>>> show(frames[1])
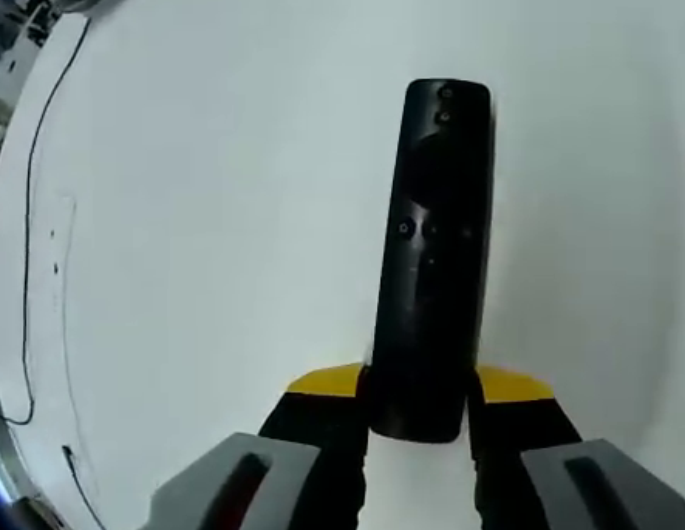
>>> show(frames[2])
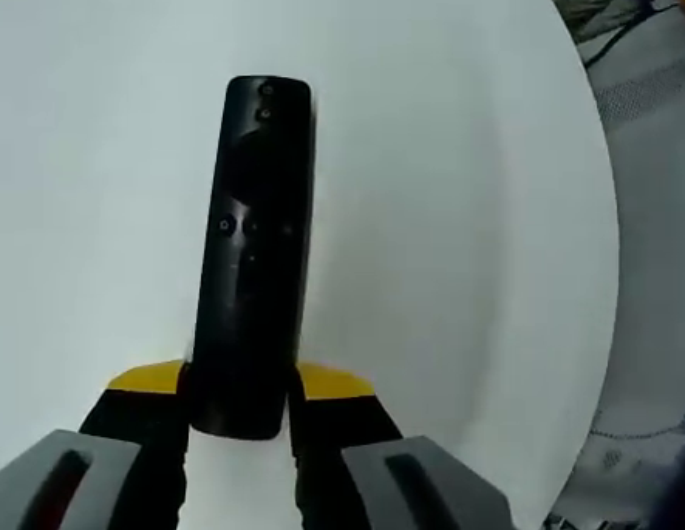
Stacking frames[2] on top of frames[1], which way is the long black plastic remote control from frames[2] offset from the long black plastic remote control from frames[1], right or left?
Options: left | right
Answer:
left
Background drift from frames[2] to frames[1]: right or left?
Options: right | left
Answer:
right
